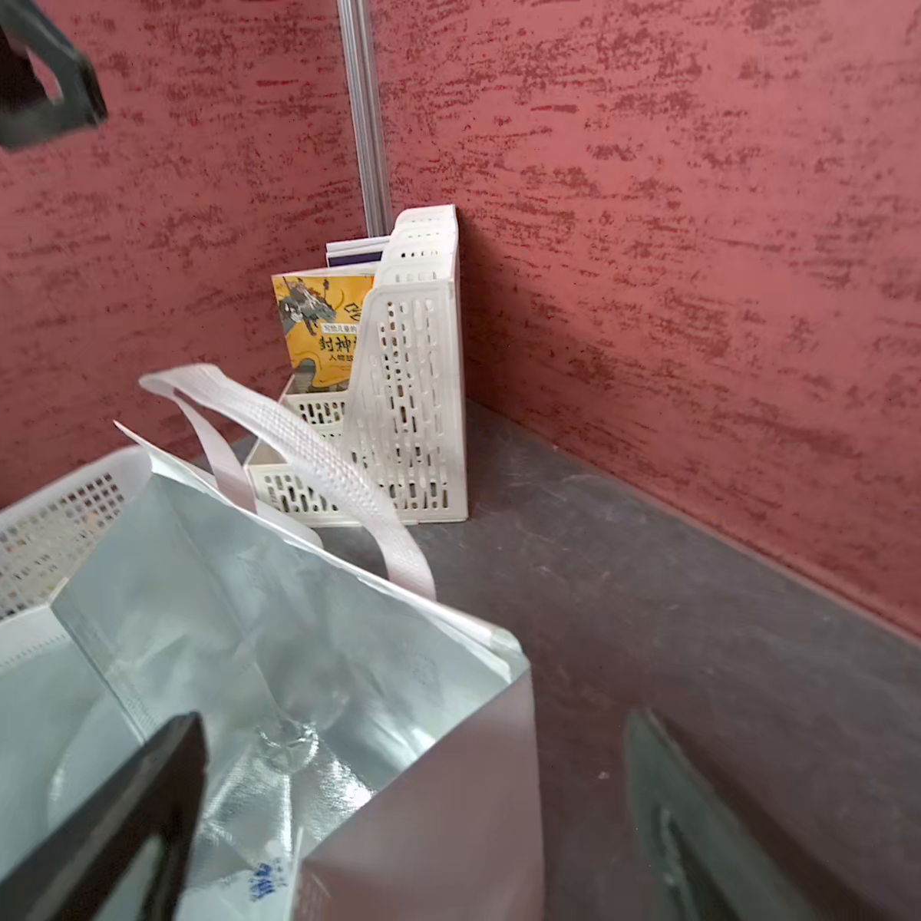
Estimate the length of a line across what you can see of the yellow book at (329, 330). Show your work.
Physical size ≈ 15.5 cm
Edge pixels: (323, 269), (336, 388)
Size in the image = √((336 - 323)² + (388 - 269)²) = 120 px
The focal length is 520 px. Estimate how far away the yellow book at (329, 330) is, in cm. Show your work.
Depth = focal length · physical size / size in the image = 520 · 15.5 / 120 = 67.2 cm
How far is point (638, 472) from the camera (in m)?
0.653
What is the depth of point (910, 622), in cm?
46.4
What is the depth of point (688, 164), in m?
0.470
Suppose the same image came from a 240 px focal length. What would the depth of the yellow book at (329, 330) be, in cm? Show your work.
Depth = focal length · physical size / size in the image = 240 · 15.5 / 120 = 31.0 cm
